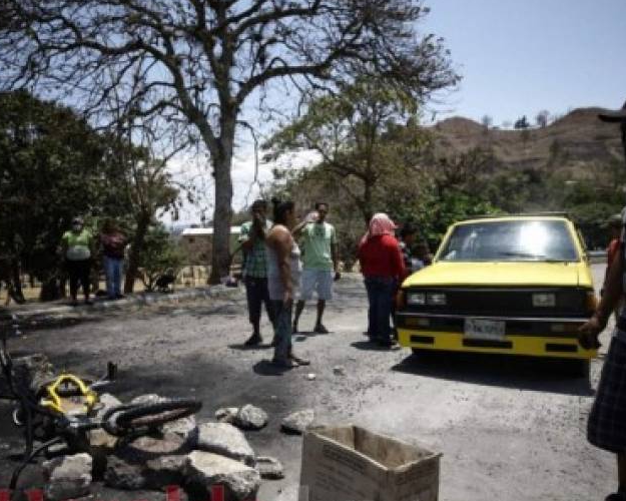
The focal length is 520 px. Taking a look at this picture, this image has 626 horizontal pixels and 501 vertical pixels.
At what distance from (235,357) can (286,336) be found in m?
0.88

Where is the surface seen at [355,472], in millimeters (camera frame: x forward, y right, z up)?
(2296, 184, -982)

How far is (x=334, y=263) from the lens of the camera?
27.7 feet

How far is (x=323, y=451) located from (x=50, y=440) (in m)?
2.06

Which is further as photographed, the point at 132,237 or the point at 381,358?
the point at 132,237

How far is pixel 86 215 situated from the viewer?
14866 mm

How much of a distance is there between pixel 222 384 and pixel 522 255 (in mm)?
3680

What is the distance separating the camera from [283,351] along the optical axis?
19.1ft

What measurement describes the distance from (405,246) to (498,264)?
1.91 meters

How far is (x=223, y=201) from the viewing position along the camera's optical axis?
15.1 metres

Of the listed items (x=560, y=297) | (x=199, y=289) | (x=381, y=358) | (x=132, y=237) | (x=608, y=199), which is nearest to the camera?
(x=560, y=297)

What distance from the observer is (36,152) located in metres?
13.7

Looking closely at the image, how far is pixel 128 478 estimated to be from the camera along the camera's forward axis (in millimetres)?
3010

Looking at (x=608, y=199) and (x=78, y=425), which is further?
(x=608, y=199)

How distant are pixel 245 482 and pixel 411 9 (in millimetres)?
14015

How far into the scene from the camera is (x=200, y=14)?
47.4 feet

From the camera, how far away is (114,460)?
3.12 meters

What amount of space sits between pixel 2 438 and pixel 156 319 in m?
5.79

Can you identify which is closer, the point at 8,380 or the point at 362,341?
the point at 8,380

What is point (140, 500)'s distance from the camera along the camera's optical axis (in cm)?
290

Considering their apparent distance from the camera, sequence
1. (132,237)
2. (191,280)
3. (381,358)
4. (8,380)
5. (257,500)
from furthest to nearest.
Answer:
1. (191,280)
2. (132,237)
3. (381,358)
4. (8,380)
5. (257,500)

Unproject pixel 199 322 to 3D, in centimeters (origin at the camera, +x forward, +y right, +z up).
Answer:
(914, -201, -128)

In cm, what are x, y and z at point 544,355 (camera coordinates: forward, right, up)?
(512, 221, -101)
